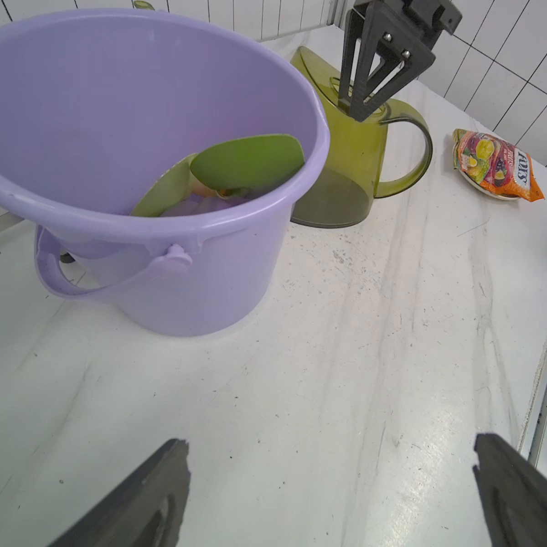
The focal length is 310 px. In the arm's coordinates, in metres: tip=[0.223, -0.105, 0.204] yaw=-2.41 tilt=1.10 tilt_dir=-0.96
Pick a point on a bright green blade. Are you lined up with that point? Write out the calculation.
Bright green blade: pixel (253, 164)
Going straight down, the gripper lands at: (264, 484)
Offset right in the picture ≈ -0.038 m
Offset up in the picture ≈ 0.161 m
Picture right, in the arm's axes = (cos(yaw), sin(yaw)) = (cos(-2.41), sin(-2.41)) = (-0.744, -0.668)
Picture up, in the arm's axes = (-sin(yaw), cos(yaw)) = (0.668, -0.744)
Move = offset right × picture right + offset up × picture up = -0.038 × (-0.744, -0.668) + 0.161 × (0.668, -0.744) = (0.136, -0.094) m
Target = tip + move = (0.223, -0.105) + (0.136, -0.094) = (0.359, -0.199) m
Distance to move = √(0.136² + (-0.094)²) = 0.165 m
Lined up (within 0.02 m)? 0.165 ≥ 0.02, so no
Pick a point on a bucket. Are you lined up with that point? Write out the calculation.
Bucket: pixel (70, 105)
Going straight down, the gripper lands at: (264, 484)
Offset right in the picture ≈ -0.168 m
Offset up in the picture ≈ 0.201 m
Picture right, in the arm's axes = (cos(yaw), sin(yaw)) = (cos(-2.41), sin(-2.41)) = (-0.744, -0.668)
Picture up, in the arm's axes = (-sin(yaw), cos(yaw)) = (0.668, -0.744)
Move = offset right × picture right + offset up × picture up = -0.168 × (-0.744, -0.668) + 0.201 × (0.668, -0.744) = (0.259, -0.037) m
Target = tip + move = (0.223, -0.105) + (0.259, -0.037) = (0.482, -0.142) m
Distance to move = √(0.259² + (-0.037)²) = 0.262 m
Lined up (within 0.02 m)? 0.262 ≥ 0.02, so no
